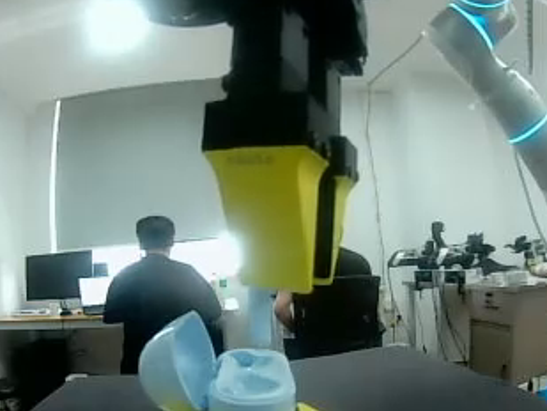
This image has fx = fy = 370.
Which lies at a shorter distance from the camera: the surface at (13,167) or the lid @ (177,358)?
The lid @ (177,358).

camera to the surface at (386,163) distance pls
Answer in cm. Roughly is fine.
Approx. 308 centimetres.

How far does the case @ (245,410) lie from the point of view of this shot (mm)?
Approx. 92 millimetres.

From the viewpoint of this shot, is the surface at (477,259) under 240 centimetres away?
Yes.

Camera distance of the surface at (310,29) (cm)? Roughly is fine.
Approx. 11 centimetres.

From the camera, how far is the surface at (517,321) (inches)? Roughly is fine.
Approx. 54 inches.

